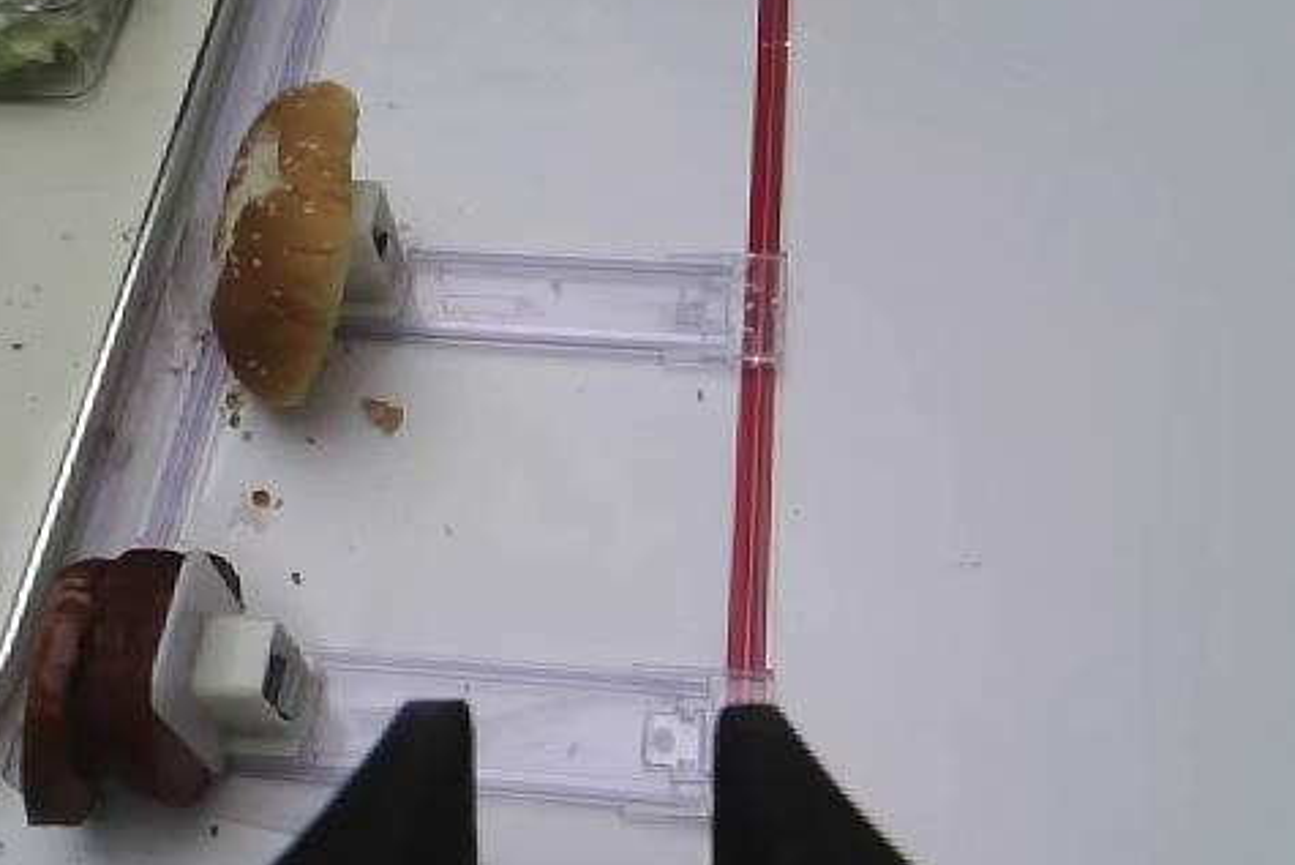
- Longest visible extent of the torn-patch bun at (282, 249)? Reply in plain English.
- The length of the torn-patch bun at (282, 249) is about 84 mm.
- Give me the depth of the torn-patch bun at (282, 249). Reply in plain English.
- Measured from the camera, the torn-patch bun at (282, 249) is 337 mm away.
